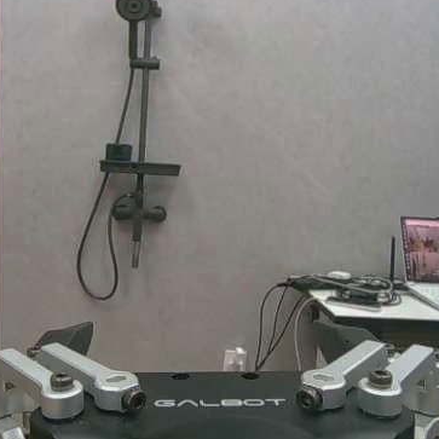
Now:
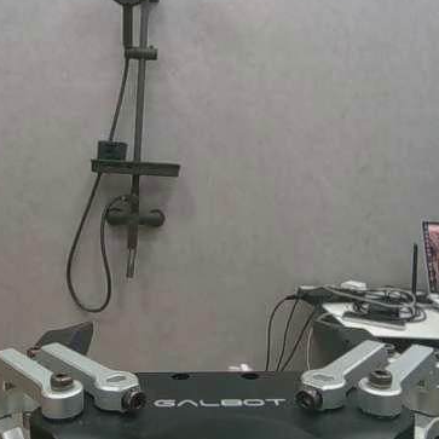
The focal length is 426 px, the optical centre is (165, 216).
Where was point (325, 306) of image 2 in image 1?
[311, 292]
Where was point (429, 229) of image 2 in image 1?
[407, 223]
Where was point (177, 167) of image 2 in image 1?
[177, 167]
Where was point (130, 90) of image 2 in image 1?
[134, 96]
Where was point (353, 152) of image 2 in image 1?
[339, 154]
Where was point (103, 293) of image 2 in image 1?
[110, 282]
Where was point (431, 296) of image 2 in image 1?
[407, 284]
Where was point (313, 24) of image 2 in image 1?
[302, 37]
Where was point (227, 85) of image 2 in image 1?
[224, 92]
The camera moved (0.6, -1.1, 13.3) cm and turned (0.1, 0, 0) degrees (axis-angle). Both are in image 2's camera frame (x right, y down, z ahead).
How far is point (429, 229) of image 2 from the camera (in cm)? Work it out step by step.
Same point in image 1: (407, 223)
Lens distortion: too large to triangulate
Depth by eye: about 126.3 cm
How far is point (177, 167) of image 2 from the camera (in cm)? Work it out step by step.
Same point in image 1: (177, 167)
Lens distortion: small
Without the rotation = (177, 167) rotated by (-0.1, 0, 0) degrees = (177, 168)
Disparity in y = 168 - 167 = 1 px, too small to triangulate
Depth by eye: about 131.0 cm
